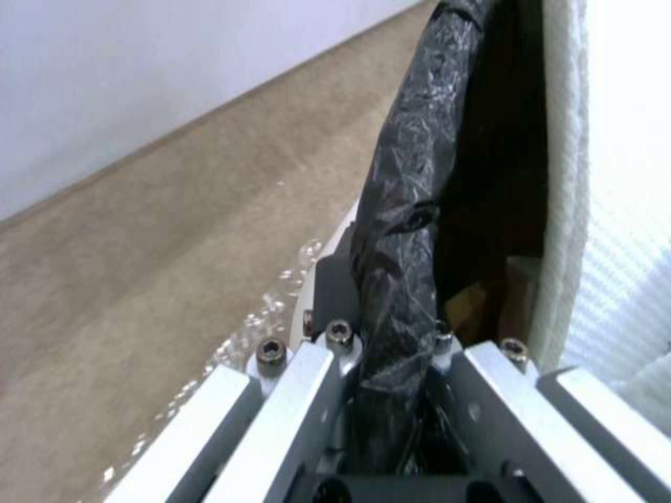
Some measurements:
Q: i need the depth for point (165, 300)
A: Around 42.3 centimeters.
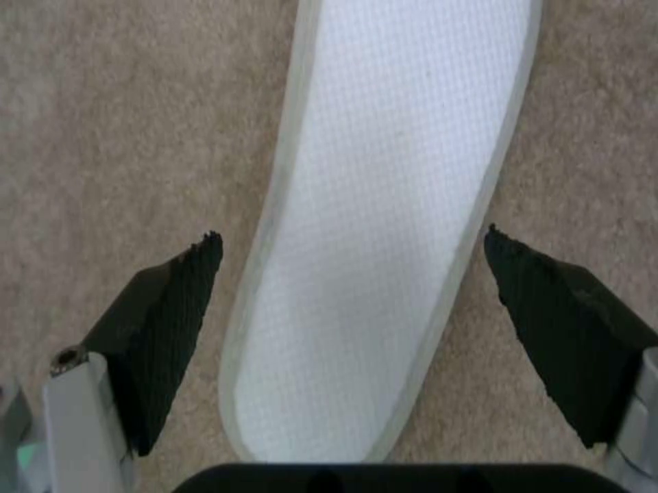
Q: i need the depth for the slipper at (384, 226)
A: Around 13.9 centimeters.
